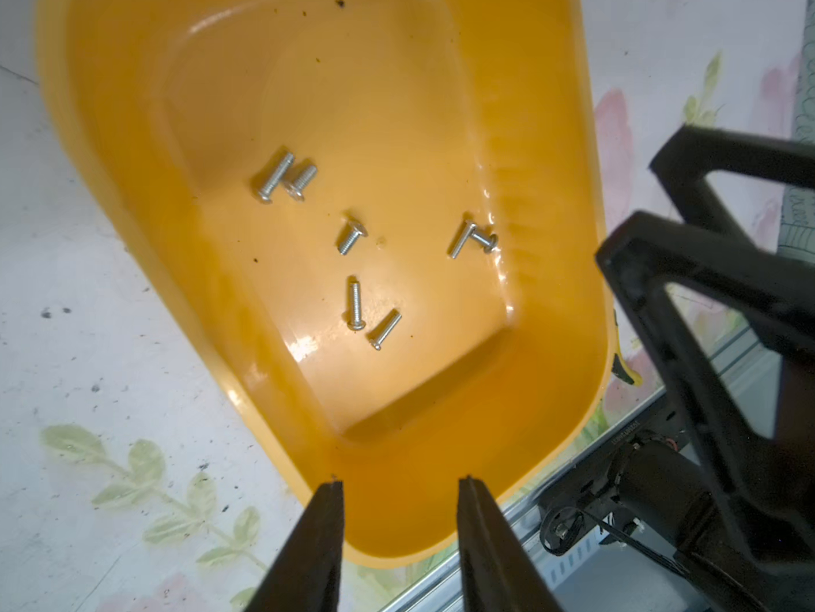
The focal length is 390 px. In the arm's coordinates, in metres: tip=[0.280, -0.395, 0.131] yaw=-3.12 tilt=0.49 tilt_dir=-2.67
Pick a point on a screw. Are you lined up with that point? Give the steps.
Screw: pixel (287, 159)
Where the gripper would land: (302, 336)
Offset right in the picture ≈ -0.002 m
Offset up in the picture ≈ 0.079 m
Picture right, in the arm's axes = (cos(yaw), sin(yaw)) = (cos(-3.12), sin(-3.12)) = (-1.000, -0.022)
Picture up, in the arm's axes = (-sin(yaw), cos(yaw)) = (0.022, -1.000)
Move = offset right · picture right + offset up · picture up = -0.002 · (-1.000, -0.022) + 0.079 · (0.022, -1.000) = (0.004, -0.079) m
Target = tip + move = (0.280, -0.395) + (0.004, -0.079) = (0.284, -0.474) m
Length of the move = √(0.004² + (-0.079)²) = 0.079 m
Lined up (within 0.02 m)? 0.079 ≥ 0.02, so no
